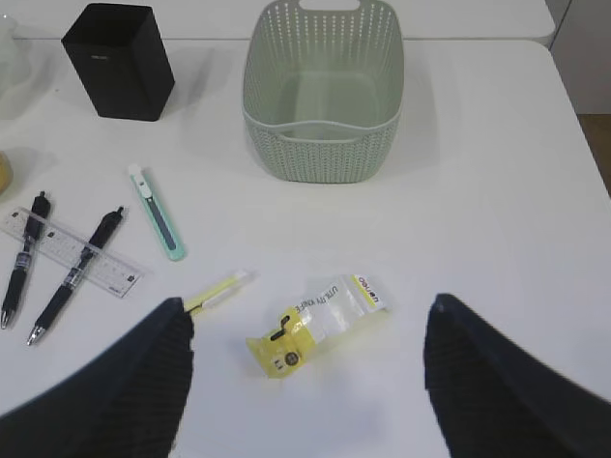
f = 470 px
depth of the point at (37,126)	0.561 m
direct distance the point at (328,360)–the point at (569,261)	0.237 m
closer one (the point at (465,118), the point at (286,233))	The point at (286,233)
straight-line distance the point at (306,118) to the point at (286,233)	0.159 m
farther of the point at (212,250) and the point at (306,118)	The point at (306,118)
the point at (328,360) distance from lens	0.393 m
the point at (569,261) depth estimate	0.431 m
